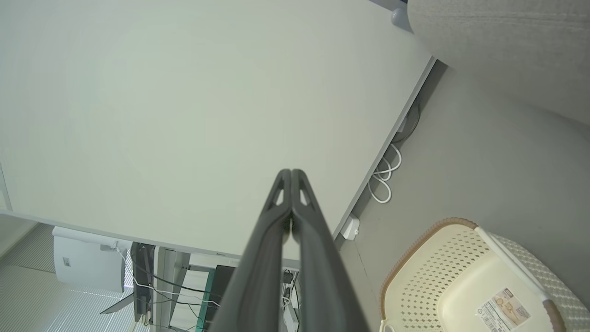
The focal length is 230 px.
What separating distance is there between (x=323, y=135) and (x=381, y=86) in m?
0.216

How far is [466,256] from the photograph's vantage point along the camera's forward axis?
43.6 cm

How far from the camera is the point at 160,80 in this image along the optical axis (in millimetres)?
580

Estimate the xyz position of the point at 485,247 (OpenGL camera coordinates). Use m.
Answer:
(0.368, -0.161, -0.416)

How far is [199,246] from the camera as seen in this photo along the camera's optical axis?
0.879 meters

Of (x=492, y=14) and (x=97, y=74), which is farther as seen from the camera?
(x=97, y=74)

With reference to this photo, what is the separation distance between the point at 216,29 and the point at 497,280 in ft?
2.629

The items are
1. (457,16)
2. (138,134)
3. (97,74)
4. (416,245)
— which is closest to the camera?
(457,16)

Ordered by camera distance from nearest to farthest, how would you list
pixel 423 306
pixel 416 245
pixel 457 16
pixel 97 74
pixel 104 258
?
pixel 457 16 < pixel 416 245 < pixel 423 306 < pixel 97 74 < pixel 104 258

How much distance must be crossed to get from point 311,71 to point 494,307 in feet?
2.127

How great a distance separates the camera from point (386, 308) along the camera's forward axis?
470mm

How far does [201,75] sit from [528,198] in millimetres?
764

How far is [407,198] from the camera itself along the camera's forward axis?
2.275 feet

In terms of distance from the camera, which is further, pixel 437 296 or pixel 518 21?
pixel 437 296

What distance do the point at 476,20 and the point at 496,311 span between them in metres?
0.489

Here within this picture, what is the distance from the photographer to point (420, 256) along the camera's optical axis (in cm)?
44.1

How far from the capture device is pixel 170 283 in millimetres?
1022

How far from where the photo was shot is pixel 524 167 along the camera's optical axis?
41.5 centimetres

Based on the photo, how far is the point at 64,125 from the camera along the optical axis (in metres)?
0.604

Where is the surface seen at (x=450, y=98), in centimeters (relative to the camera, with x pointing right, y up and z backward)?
(44.5, 18.5, -62.7)

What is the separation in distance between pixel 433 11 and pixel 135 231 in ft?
3.382

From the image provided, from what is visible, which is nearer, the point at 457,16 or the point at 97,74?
the point at 457,16

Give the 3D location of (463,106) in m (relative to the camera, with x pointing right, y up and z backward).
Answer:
(0.448, 0.150, -0.579)
